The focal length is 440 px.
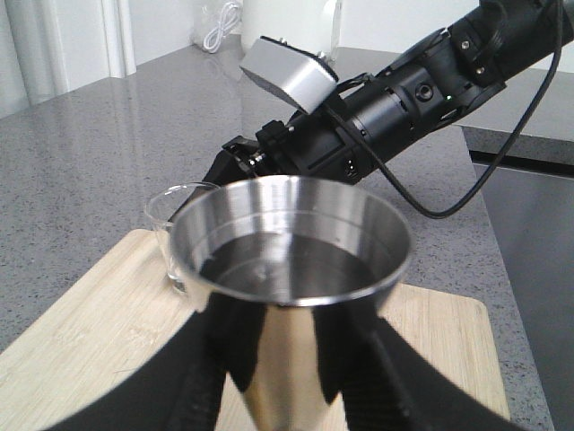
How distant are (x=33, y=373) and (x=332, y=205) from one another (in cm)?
21.9

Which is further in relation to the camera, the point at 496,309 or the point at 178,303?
the point at 496,309

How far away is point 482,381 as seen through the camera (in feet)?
0.858

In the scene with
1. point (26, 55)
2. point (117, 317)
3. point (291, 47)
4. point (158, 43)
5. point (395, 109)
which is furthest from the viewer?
point (158, 43)

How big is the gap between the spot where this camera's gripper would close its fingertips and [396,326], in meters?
0.198

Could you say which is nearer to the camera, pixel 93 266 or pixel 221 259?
pixel 221 259

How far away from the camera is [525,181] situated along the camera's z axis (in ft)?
2.417

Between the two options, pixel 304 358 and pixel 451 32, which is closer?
pixel 304 358

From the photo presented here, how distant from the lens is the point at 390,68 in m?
0.322

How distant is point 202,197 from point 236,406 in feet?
0.563

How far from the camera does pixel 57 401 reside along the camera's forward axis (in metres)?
0.227

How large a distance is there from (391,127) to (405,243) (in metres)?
0.228

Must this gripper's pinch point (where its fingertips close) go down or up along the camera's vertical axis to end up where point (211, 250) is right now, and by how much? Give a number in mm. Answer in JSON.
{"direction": "up", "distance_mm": 21}

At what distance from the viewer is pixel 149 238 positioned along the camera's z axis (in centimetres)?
35.6

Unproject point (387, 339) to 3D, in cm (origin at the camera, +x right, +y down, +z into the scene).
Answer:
(2.0, 2.9, 8.9)

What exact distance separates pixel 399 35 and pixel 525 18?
1001mm

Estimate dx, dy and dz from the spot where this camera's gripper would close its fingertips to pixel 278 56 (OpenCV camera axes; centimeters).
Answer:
(-0.5, -11.5, 14.2)

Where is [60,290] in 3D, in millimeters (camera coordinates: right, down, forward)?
(-164, 67, 323)

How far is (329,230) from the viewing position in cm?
10.8

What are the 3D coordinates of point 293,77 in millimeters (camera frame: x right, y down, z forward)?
(3, -68, 252)

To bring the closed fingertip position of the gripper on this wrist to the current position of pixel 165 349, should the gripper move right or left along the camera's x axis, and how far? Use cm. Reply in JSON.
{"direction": "left", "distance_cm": 2.3}

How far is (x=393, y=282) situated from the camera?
0.080 m

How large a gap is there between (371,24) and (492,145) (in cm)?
63.6

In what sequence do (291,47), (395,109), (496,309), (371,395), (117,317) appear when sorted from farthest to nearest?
(496,309), (395,109), (117,317), (291,47), (371,395)

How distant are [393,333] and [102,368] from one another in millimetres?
208

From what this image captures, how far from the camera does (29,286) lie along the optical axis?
324mm

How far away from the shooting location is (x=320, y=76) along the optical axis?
0.258m
